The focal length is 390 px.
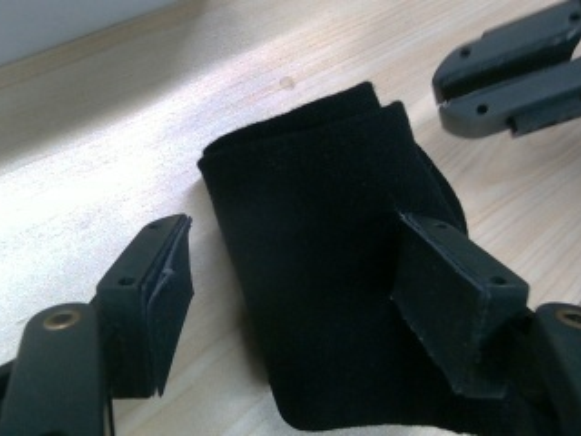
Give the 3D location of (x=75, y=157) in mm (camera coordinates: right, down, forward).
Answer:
(-68, -19, 118)

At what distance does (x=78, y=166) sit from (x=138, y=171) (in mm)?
18

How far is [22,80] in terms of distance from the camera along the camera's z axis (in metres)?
0.12

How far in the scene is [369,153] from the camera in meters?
0.09

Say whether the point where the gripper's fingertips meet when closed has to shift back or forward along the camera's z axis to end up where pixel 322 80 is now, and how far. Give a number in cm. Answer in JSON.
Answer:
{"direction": "forward", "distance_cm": 4.8}

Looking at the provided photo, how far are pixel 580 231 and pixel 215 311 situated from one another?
0.595 ft

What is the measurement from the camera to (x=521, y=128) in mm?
122

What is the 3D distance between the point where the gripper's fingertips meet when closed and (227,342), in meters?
0.04

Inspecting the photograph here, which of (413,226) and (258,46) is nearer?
(413,226)

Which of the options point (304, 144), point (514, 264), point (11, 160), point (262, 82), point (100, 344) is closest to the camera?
point (100, 344)

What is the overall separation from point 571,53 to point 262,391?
13.3 cm

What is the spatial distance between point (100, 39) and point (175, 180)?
5.5 centimetres

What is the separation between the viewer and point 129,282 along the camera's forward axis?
7.1 cm

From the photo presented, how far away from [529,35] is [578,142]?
0.13m

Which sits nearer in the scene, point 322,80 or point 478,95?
point 478,95

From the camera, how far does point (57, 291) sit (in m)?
0.11

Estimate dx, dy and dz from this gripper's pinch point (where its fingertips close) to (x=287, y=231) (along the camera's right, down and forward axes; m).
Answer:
(-0.001, -0.003, -0.023)

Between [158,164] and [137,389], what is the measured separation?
3.09 inches

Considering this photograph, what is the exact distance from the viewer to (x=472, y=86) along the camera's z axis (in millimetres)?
122

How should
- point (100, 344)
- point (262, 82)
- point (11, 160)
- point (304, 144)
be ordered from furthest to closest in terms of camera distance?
point (262, 82) → point (11, 160) → point (304, 144) → point (100, 344)

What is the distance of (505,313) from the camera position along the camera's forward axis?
0.07m

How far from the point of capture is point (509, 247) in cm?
18.1

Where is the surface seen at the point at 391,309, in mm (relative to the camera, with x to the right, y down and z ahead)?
(22, 21, 91)

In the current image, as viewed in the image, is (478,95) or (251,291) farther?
(478,95)

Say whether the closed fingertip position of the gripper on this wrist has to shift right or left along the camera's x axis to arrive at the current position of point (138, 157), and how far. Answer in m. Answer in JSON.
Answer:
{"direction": "left", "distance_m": 0.050}

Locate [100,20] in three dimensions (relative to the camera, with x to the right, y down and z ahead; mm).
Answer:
(-61, -63, 120)

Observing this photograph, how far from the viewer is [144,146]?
5.00 inches
